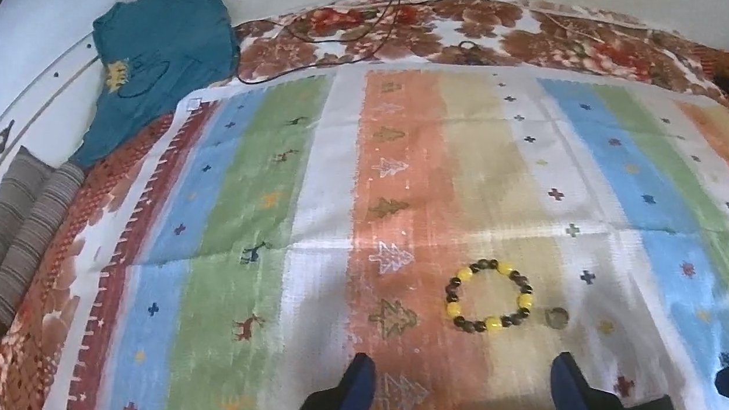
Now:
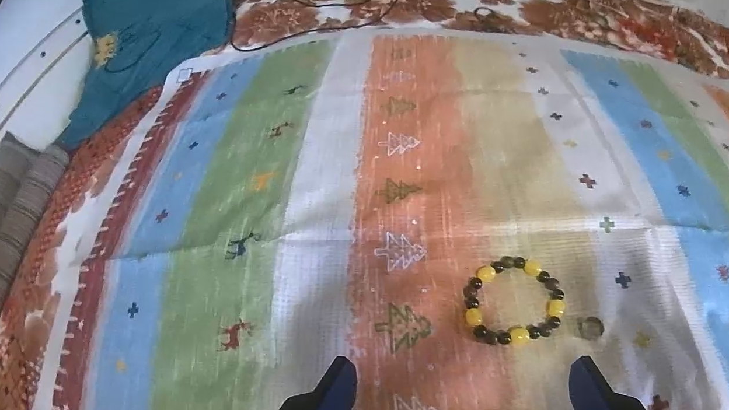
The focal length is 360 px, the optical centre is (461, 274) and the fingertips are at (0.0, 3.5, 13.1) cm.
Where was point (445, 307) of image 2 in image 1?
[429, 302]
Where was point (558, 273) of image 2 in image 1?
[528, 272]
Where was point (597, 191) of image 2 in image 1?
[565, 202]
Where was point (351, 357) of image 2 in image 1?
[348, 343]
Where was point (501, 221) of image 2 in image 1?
[478, 230]
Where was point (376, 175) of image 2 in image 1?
[370, 194]
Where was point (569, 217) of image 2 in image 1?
[539, 225]
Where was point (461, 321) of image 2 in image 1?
[443, 313]
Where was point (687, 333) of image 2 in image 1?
[649, 321]
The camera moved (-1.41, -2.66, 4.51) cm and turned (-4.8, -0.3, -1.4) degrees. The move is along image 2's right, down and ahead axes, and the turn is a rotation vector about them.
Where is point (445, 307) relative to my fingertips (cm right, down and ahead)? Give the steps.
In image 1: (429, 302)
Lens distortion: small
Without the rotation = (429, 302) rotated by (4.8, 0.3, 1.4) degrees = (431, 271)
Parallax in y = 271 - 307 = -36 px
Pixels from centre = 271 - 274 = -3 px
Depth = (focal length · move down - pixels from centre · move ahead) / parallax = (360 · (-2.66) - (-3) · 4.51) / (-36) = (-957.6 - (-13.53)) / (-36) = -944.07 / (-36) = 26.2 cm
Right of the camera = (x - centre x) · depth / focal length = (445 - 461) · 26.2 / 360 = -1.2 cm
Down from the camera = (y - centre y) · depth / focal length = (307 - 274) · 26.2 / 360 = 2.4 cm
From the fingertips = (right, down, depth) - fingertips = (-1.2, 2.4, 26.2) - (0.0, 3.5, 13.1) = (-1.2, -1.1, 13.1) cm
Would closing now pinch that exact spot? no
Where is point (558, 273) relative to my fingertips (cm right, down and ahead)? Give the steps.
In image 1: (528, 272)
Lens distortion: small
Without the rotation = (528, 272) rotated by (4.8, 0.3, 1.4) degrees = (531, 243)
Parallax in y = 243 - 273 = -30 px
Pixels from centre = 243 - 274 = -31 px
Depth = (focal length · move down - pixels from centre · move ahead) / parallax = (360 · (-2.66) - (-31) · 4.51) / (-30) = (-957.6 - (-139.81)) / (-30) = -817.79 / (-30) = 27.3 cm
Right of the camera ≈ 7.6 cm
Down from the camera ≈ -0.1 cm
From the fingertips = (right, down, depth) - fingertips = (7.6, -0.1, 27.3) - (0.0, 3.5, 13.1) = (7.6, -3.6, 14.2) cm
Would closing now pinch that exact spot? no
